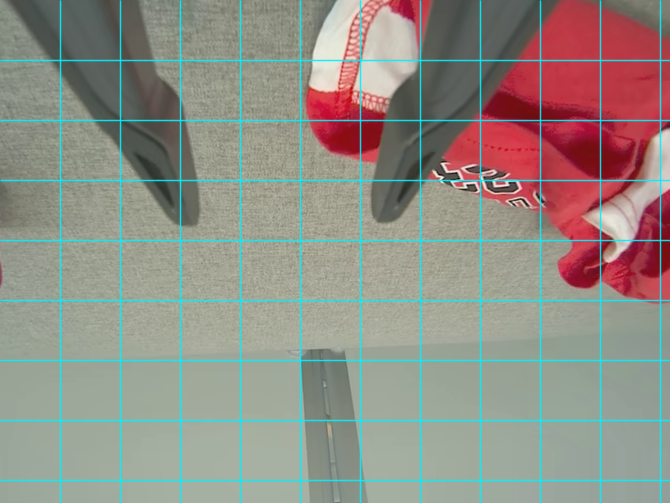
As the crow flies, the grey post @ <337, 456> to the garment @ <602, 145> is 577 millimeters.
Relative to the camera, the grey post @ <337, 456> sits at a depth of 625 millimeters.
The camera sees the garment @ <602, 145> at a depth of 160 millimeters.
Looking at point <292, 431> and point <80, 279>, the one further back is point <292, 431>.
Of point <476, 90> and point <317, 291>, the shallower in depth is point <476, 90>.
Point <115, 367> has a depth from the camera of 666 millimeters.
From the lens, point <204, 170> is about 195 millimeters away.
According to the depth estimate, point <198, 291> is 277 millimeters from the camera.
